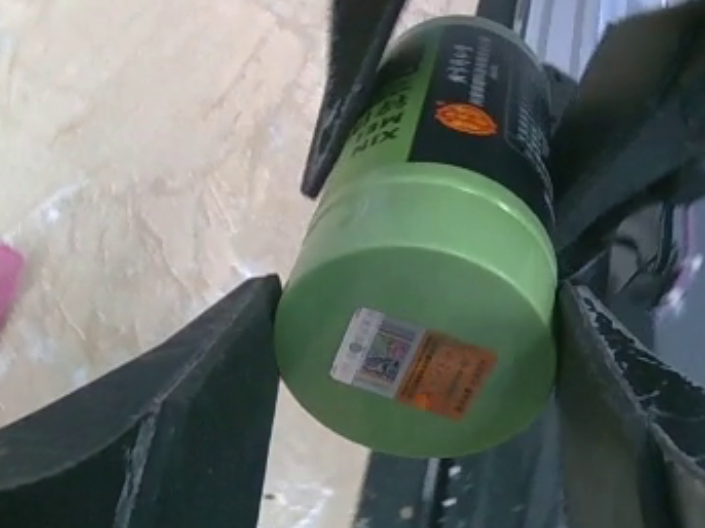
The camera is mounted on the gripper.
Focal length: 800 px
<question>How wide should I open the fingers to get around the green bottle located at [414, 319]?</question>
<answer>4.3 cm.</answer>
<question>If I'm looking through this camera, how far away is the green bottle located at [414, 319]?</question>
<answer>13.0 cm.</answer>
